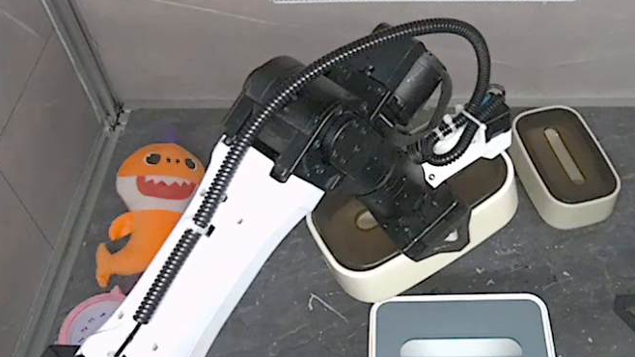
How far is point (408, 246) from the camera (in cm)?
57.4
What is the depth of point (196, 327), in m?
0.445
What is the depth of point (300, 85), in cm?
43.8
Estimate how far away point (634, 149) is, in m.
1.186
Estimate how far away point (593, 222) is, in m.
1.061
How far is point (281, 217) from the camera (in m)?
0.451
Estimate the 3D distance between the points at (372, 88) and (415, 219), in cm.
13.4
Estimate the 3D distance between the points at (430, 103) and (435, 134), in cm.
3.7
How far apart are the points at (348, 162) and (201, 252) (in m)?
0.109
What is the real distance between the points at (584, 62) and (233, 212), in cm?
89.1
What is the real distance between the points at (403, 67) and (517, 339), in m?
0.334
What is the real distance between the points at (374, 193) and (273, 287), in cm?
51.7
